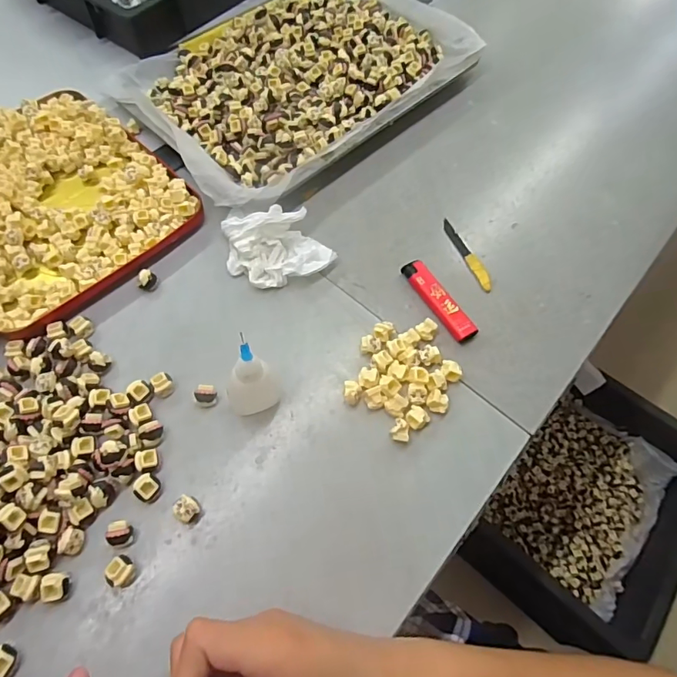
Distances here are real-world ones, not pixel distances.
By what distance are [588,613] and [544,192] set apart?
659mm

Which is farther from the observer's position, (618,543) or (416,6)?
(618,543)

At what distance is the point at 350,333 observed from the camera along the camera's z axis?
38.3cm

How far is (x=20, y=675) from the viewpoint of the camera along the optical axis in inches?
10.75

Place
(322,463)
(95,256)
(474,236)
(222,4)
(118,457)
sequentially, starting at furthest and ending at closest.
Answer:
1. (222,4)
2. (474,236)
3. (95,256)
4. (322,463)
5. (118,457)

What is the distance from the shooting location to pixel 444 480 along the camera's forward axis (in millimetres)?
336

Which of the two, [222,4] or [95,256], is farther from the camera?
[222,4]

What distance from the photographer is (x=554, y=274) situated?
1.376ft

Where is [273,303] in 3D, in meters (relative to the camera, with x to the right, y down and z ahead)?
(-0.056, -0.030, 0.390)

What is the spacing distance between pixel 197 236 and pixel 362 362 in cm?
18.9

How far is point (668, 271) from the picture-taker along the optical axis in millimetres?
1780

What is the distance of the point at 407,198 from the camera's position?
451mm

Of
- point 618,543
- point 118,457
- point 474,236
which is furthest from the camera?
point 618,543

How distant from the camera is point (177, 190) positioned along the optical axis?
404 millimetres

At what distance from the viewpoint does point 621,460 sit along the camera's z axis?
0.984 metres

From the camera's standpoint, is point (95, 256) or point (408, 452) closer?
point (408, 452)

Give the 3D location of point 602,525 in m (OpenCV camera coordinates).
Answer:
(0.465, 0.327, 0.918)

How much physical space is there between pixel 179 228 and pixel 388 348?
208 millimetres

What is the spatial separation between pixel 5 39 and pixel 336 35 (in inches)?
16.23

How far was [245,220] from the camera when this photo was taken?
39.5 centimetres

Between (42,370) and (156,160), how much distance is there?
8.64 inches

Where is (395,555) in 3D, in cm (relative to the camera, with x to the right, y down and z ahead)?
(3.5, 13.6, 31.9)

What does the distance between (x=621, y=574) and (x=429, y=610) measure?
0.633 meters
